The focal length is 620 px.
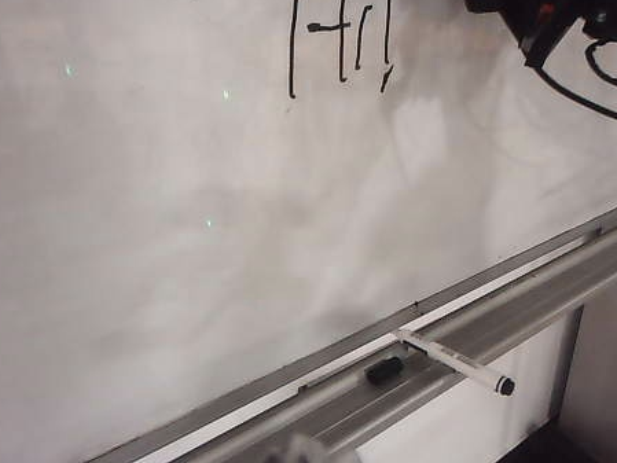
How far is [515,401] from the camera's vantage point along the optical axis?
5.197 feet

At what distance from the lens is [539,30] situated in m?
0.40

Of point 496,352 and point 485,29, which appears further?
point 496,352

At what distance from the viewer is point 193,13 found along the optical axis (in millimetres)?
348

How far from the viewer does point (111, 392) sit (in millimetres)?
418

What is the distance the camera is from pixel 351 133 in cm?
46.2

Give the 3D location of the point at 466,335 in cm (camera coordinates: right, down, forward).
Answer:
(15.8, 10.4, 61.7)

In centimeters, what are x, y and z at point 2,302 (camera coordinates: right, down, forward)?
(-16.4, 3.8, 34.7)

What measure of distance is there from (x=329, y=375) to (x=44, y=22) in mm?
366

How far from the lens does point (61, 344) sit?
380 millimetres

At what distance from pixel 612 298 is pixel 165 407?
53.96 inches

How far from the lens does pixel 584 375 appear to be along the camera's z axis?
167.9 cm

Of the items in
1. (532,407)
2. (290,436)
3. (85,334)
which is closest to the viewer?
(85,334)

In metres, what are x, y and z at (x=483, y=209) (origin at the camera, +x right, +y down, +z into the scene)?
(0.177, -0.022, 0.622)

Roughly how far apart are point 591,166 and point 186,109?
1.829ft

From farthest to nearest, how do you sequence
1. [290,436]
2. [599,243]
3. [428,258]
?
[599,243], [428,258], [290,436]

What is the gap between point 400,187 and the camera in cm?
52.5

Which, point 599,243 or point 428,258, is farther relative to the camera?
point 599,243

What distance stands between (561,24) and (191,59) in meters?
0.23

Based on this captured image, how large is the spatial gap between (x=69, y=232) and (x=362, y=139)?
0.22 m

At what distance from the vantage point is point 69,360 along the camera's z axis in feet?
1.27

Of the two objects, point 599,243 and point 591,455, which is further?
point 591,455

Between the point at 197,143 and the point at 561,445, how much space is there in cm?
177.5
